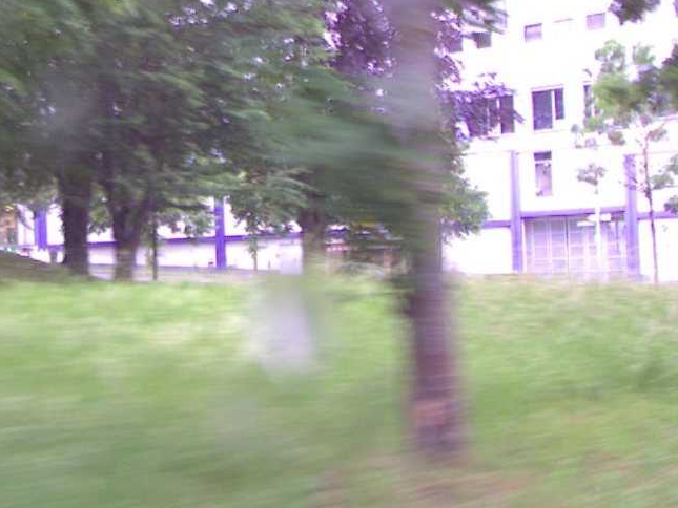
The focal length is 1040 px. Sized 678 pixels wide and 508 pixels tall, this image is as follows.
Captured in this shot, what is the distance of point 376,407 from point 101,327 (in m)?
4.76

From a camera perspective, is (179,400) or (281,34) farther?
(179,400)

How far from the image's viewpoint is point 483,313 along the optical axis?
1276cm

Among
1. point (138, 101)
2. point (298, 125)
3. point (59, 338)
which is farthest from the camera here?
point (138, 101)

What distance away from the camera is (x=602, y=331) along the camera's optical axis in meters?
10.6

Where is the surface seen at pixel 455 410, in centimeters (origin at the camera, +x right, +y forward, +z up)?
(71, 686, -96)

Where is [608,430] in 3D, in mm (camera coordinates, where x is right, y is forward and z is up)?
(1830, 7741, -1192)

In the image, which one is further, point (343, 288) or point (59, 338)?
point (59, 338)

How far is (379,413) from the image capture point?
23.2ft

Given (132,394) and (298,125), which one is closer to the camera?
(298,125)

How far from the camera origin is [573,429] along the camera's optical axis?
7.88 meters

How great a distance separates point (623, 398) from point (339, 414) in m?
3.20

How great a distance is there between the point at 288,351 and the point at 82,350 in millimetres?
1957

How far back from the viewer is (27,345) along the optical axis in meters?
8.60

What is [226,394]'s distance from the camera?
7611 millimetres

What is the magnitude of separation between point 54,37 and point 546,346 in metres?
12.3

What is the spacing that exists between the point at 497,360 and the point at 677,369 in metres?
1.79

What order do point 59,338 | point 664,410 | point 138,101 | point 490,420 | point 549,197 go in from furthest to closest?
point 549,197 → point 138,101 → point 59,338 → point 664,410 → point 490,420

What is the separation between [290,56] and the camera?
20.1 feet

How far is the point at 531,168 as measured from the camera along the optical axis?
70.7m

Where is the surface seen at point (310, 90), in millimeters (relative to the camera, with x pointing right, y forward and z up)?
(-174, 6013, 894)

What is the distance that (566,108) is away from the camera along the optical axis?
256 feet

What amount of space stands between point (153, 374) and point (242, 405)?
6.63 feet
